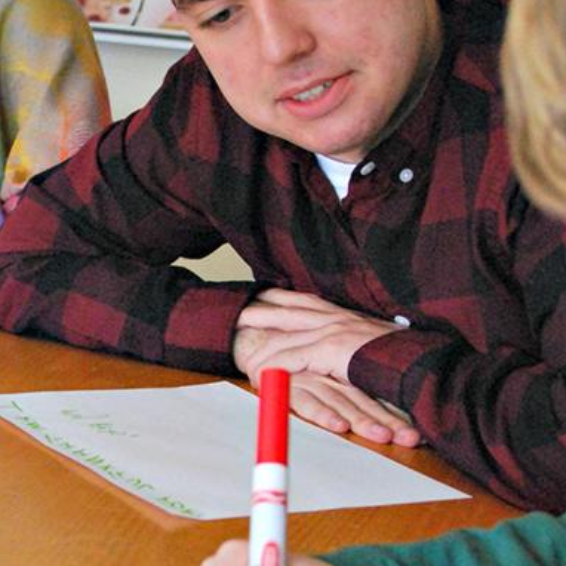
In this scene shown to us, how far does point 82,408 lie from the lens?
3.64ft

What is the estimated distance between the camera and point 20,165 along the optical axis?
76.0 inches

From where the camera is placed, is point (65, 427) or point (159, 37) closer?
point (65, 427)

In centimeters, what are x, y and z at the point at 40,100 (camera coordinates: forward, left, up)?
(199, 35, 26)

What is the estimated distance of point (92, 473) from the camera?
944 mm

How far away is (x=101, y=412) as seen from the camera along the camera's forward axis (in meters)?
1.10

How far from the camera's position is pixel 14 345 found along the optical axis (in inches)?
52.3

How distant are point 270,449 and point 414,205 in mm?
580

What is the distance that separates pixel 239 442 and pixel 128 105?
2015 millimetres

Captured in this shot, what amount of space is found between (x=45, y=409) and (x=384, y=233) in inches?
13.6

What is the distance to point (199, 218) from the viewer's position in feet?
4.76

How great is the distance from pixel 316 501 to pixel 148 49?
6.96 feet

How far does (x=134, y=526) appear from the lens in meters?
0.85

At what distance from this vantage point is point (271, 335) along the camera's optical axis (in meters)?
1.26

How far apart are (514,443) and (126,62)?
2097 millimetres

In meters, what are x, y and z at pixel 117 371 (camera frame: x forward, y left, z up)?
(1.27, 0.15, -0.08)

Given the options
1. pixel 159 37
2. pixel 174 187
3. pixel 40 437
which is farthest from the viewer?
pixel 159 37

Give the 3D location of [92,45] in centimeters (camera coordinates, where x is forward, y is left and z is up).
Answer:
(207, 28, 35)

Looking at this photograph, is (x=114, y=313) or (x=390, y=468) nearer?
(x=390, y=468)

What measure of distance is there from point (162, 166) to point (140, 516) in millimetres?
611

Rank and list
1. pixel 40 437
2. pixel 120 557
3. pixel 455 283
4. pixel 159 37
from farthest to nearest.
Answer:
pixel 159 37 > pixel 455 283 > pixel 40 437 > pixel 120 557

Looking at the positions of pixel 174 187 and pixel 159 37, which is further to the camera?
pixel 159 37

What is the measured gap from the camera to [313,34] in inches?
44.6
